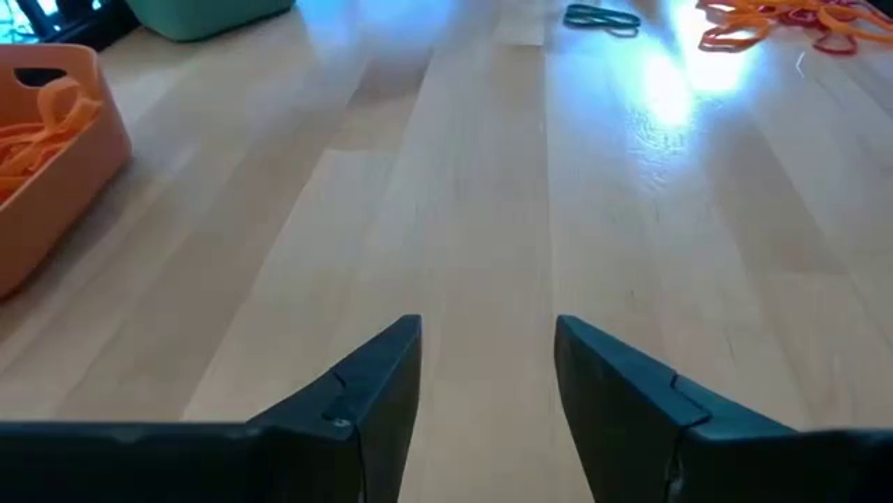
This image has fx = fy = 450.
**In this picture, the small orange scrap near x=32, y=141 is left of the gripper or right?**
Left

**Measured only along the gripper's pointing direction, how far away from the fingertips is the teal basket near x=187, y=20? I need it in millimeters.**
~317 mm

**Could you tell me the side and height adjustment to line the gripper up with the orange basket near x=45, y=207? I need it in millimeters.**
199 mm left; 6 mm up

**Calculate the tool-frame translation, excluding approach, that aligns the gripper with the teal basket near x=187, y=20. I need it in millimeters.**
229 mm left; 112 mm up

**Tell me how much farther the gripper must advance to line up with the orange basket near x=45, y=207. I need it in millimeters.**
~106 mm

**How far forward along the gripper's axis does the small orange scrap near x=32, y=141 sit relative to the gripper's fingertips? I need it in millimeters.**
~142 mm

